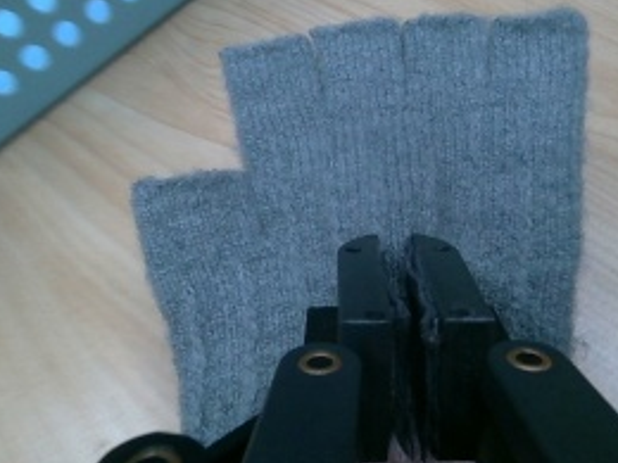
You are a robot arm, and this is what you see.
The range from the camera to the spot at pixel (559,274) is 13.0 cm.
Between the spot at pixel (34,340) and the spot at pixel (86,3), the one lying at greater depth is the spot at pixel (86,3).
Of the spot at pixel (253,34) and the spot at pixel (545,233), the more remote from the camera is the spot at pixel (253,34).
